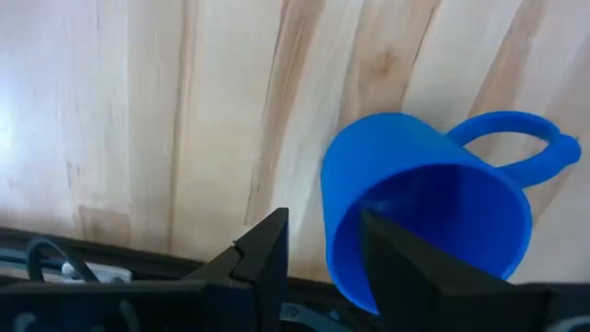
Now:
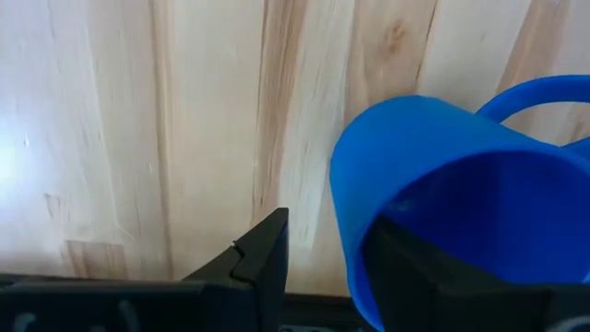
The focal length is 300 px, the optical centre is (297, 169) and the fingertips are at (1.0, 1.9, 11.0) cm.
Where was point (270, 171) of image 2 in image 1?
[269, 163]
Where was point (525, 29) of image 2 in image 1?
[494, 67]
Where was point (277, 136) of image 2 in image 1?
[277, 134]
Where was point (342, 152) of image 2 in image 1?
[333, 155]
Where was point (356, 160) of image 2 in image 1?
[342, 160]
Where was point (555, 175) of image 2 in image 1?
[493, 187]
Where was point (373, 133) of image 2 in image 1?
[359, 139]
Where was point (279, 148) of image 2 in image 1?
[279, 144]
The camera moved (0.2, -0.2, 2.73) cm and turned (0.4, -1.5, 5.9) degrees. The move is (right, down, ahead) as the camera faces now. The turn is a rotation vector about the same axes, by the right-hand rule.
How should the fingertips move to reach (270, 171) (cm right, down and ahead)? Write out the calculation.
Match in image 1: (269, 163)
Lens distortion: small
Without the rotation = (269, 163) rotated by (-0.4, 1.5, -5.9) degrees = (277, 168)
Shift in x = 277 - 270 = 7 px, too small to triangulate
Depth by eye ≈ 18.3 cm
Right of the camera = (x - centre x) * depth / focal length = (270 - 297) * 18.3 / 300 = -1.6 cm
Down from the camera = (y - centre y) * depth / focal length = (171 - 169) * 18.3 / 300 = 0.1 cm
Offset = (right, down, depth) - fingertips = (-1.6, 0.1, 18.3) - (1.0, 1.9, 11.0) = (-2.6, -1.8, 7.3) cm
Between the fingers? no
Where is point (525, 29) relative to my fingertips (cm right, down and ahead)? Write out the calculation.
Match in image 1: (494, 67)
Lens distortion: small
Without the rotation = (494, 67) rotated by (-0.4, 1.5, -5.9) degrees = (493, 47)
Shift in x = 493 - 525 = -32 px
Pixels from centre = 493 - 297 = 196 px
Depth = (focal length * move right - pixels from centre * move ahead) / shift = (300 * 0.2 - 196 * 2.73) / (-32) = (60 - 535.08) / (-32) = -475.08 / (-32) = 14.8 cm
Right of the camera ≈ 11.4 cm
Down from the camera ≈ -7.0 cm
Offset = (right, down, depth) - fingertips = (11.4, -7.0, 14.8) - (1.0, 1.9, 11.0) = (10.4, -8.9, 3.8) cm
Between the fingers? no
